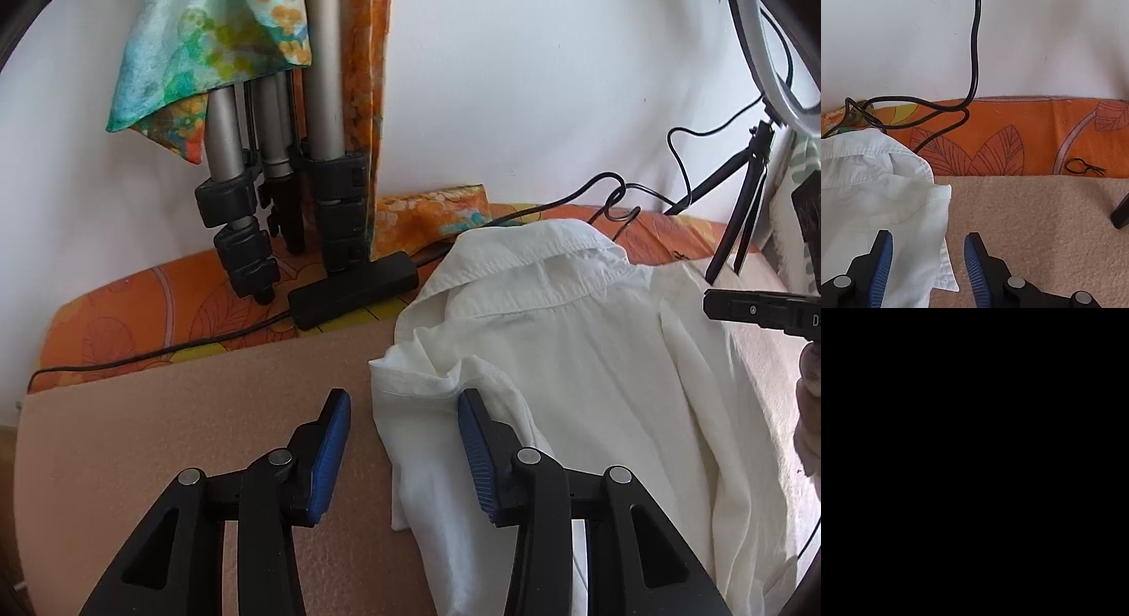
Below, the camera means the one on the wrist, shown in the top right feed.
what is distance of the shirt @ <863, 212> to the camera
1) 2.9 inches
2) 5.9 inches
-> 2
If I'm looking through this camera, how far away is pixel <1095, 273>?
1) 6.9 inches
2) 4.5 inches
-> 2
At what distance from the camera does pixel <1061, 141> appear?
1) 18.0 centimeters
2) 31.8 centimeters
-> 1
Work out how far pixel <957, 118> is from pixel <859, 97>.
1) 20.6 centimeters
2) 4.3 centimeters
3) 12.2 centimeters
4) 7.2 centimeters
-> 3
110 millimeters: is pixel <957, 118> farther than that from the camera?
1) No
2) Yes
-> 2
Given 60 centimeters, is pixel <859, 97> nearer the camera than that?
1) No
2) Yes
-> 2
